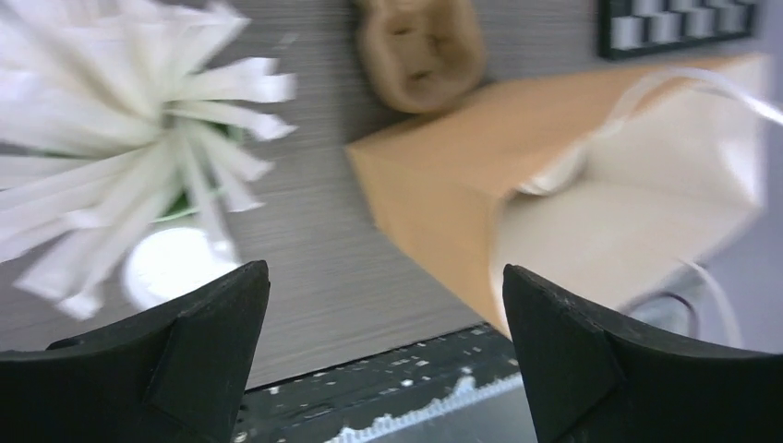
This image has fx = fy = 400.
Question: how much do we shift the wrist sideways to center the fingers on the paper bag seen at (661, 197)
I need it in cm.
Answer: 23.5 centimetres right

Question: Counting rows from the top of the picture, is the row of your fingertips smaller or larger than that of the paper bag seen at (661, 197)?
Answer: larger

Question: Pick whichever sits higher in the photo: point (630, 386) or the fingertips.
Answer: the fingertips

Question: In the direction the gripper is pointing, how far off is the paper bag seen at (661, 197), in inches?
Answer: 6.0 inches

